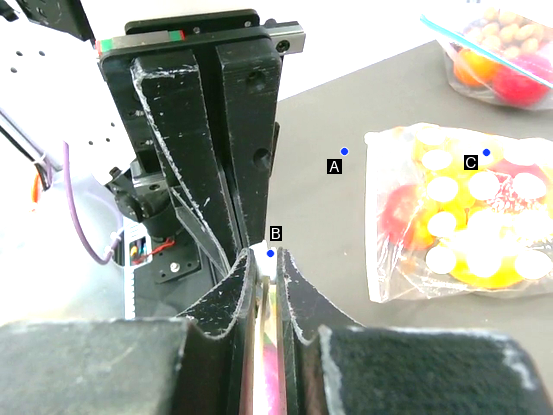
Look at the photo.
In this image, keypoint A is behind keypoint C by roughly 7.9 in.
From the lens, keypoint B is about 5.3 in away.
